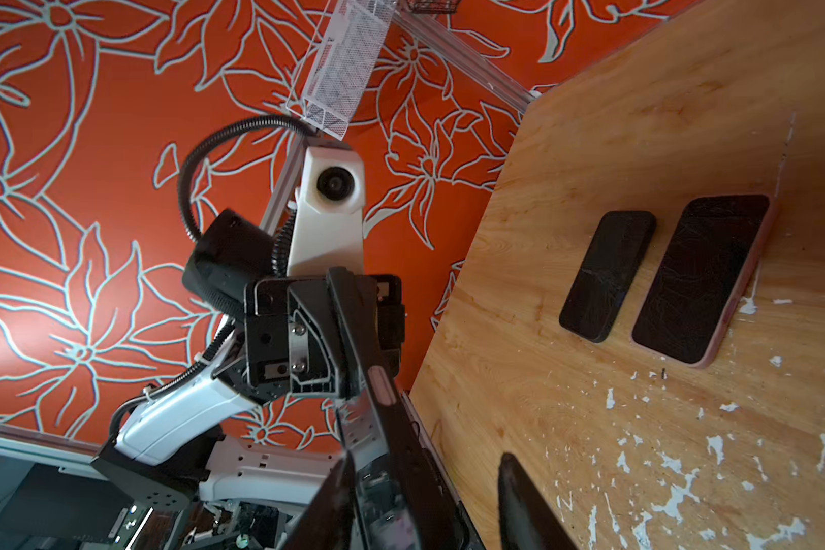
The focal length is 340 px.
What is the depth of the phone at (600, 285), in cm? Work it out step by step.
Real size: about 15.1 cm
Edges: (579, 335), (633, 210)
Apparent size = sqrt((633 - 579)^2 + (335 - 210)^2) = 136 px
Distance from the camera = focal length * real size / apparent size = 340 * 15.1 / 136 = 37.8 cm
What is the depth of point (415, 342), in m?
0.847
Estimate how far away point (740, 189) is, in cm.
31.3
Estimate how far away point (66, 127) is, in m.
0.605
